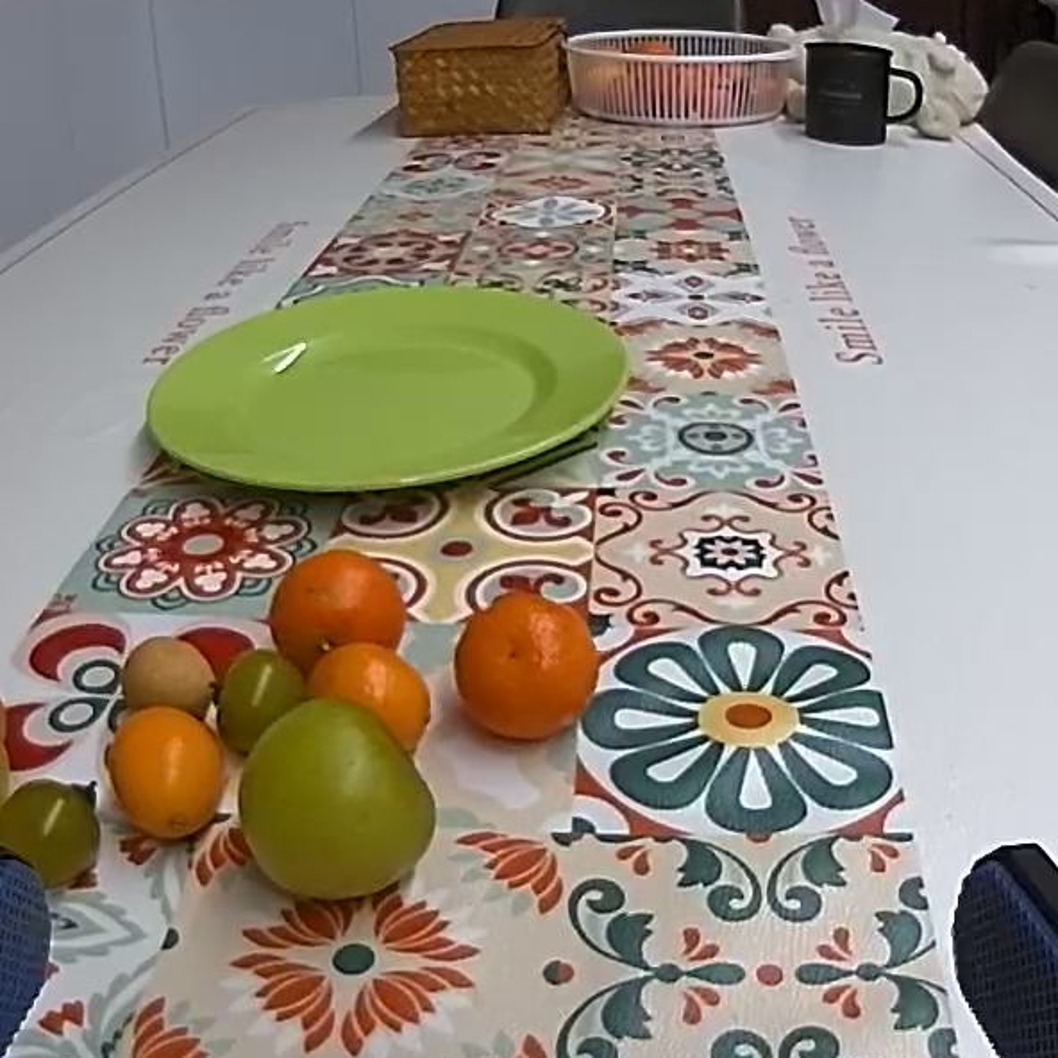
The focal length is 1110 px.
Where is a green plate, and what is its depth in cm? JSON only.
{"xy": [401, 385], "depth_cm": 52.1}
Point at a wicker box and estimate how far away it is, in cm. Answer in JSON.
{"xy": [470, 70], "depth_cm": 102.6}
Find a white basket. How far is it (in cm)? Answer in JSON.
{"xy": [640, 70], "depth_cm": 103.2}
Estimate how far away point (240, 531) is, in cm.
42.4
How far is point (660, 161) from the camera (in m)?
0.929
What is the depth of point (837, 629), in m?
0.351
